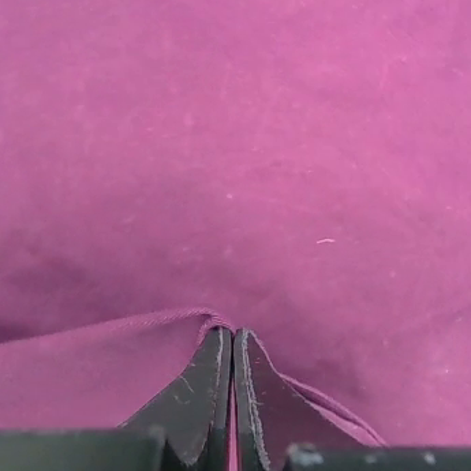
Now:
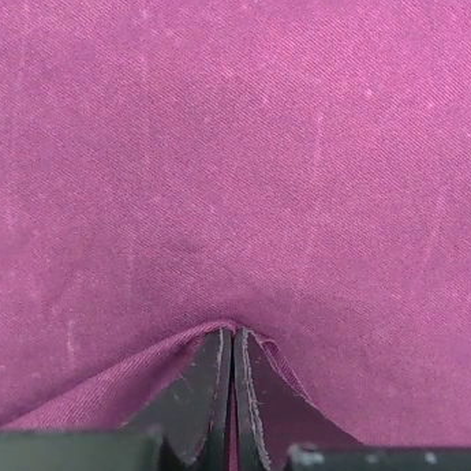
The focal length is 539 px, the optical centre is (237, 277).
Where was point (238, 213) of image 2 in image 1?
[284, 59]
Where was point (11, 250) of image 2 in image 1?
[165, 64]
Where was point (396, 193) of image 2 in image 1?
[364, 60]
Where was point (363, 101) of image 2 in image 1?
[352, 10]
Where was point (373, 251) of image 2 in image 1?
[350, 89]
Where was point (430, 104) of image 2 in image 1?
[384, 16]
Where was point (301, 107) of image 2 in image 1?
[320, 9]
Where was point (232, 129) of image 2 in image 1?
[285, 15]
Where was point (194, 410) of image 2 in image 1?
on the gripper
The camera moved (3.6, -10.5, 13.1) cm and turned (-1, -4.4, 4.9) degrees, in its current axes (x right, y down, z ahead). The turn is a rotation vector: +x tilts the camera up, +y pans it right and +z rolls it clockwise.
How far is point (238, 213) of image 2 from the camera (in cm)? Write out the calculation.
Same point in image 1: (284, 59)
Lens distortion: small
Corrected for the turn = (284, 59) rotated by (1, 4.4, -4.9) degrees = (307, 41)
Shift in y = 41 − 213 = -172 px
Pixels from centre = 41 − 277 = -236 px
Depth = (focal length × move down − pixels from centre × move ahead) / shift = (539 × (-10.5) − (-236) × 13.1) / (-172) = (-5659.5 − (-3091.6)) / (-172) = -2567.9 / (-172) = 14.9 cm
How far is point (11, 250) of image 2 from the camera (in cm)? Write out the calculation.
Same point in image 1: (165, 64)
Lens distortion: small
Corrected for the turn = (165, 64) rotated by (1, 4.4, -4.9) degrees = (188, 60)
Shift in y = 60 − 250 = -190 px
Pixels from centre = 60 − 277 = -217 px
Depth = (focal length × move down − pixels from centre × move ahead) / shift = (539 × (-10.5) − (-217) × 13.1) / (-190) = (-5659.5 − (-2842.7)) / (-190) = -2816.8 / (-190) = 14.8 cm
